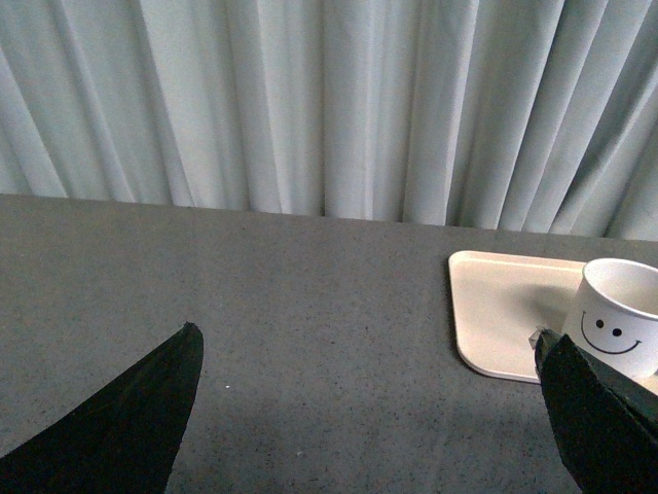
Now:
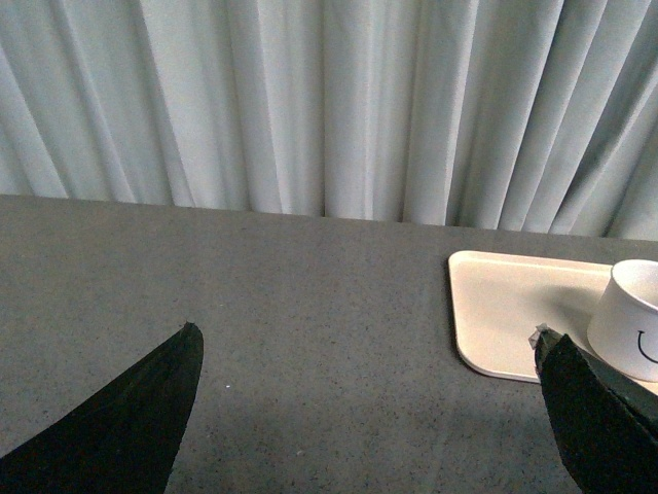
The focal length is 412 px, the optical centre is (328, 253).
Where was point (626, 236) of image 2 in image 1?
[626, 236]
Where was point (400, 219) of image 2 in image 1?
[400, 219]
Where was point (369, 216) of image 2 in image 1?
[369, 216]
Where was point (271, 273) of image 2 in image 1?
[271, 273]
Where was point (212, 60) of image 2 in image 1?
[212, 59]
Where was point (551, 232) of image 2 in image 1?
[551, 232]
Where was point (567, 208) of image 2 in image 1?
[567, 208]
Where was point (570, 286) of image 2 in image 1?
[570, 287]
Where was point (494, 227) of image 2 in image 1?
[494, 228]
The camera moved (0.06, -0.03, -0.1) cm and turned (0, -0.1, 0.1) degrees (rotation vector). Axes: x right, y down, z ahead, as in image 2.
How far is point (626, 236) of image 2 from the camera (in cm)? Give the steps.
Same point in image 1: (626, 236)
Lens distortion: small
Without the rotation = (626, 236) rotated by (0, 0.1, -0.1) degrees = (627, 235)
Disparity in x = 627 − 626 = 1 px, too small to triangulate
Depth by eye ≈ 63.7 cm
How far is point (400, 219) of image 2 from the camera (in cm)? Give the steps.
Same point in image 1: (400, 219)
Lens distortion: small
Without the rotation = (400, 219) rotated by (0, 0.1, -0.1) degrees = (401, 219)
Disparity in x = 401 − 400 = 1 px, too small to triangulate
Depth by eye ≈ 70.2 cm
